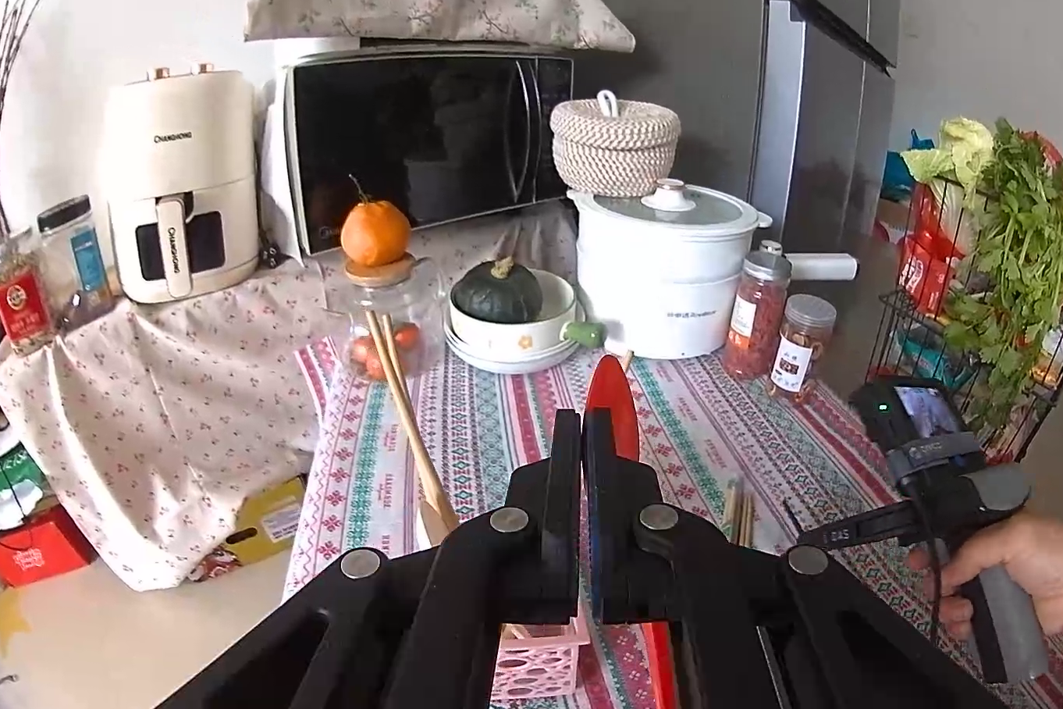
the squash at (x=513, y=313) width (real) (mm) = 108
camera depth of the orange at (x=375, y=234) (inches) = 19
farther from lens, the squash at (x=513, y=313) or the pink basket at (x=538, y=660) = squash
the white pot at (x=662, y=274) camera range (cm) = 53
